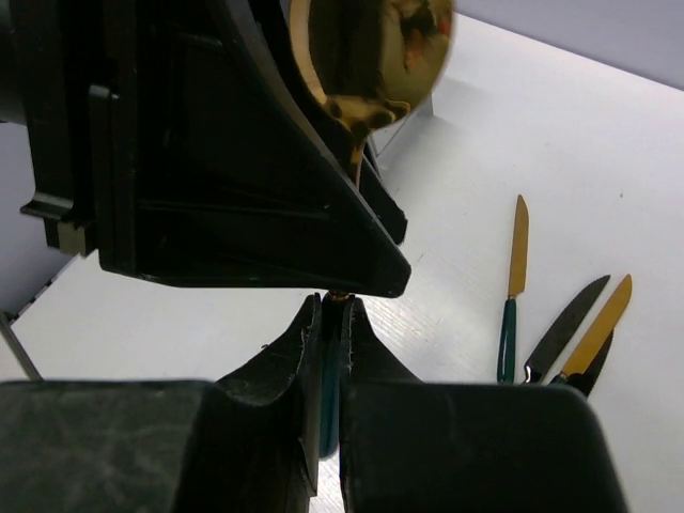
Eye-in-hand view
Input: Distance of the surface at column 285, row 241 from the lens?
Output: 12.0 cm.
Input: Distance of the surface at column 578, row 155 from the lens?
Output: 44.1 cm.
Input: Distance of the surface at column 555, row 84 from the lens?
Output: 48.2 cm.
Input: Distance of the surface at column 242, row 490 from the lens?
Output: 4.6 cm.
Input: Distance of the surface at column 37, row 277 from the lens?
Output: 57.3 cm.
Input: Distance of the surface at column 585, row 364 from the lens?
Output: 35.9 cm.
Input: Checking: how far is the surface at column 638, row 450 from my camera right now?
Output: 33.1 cm.
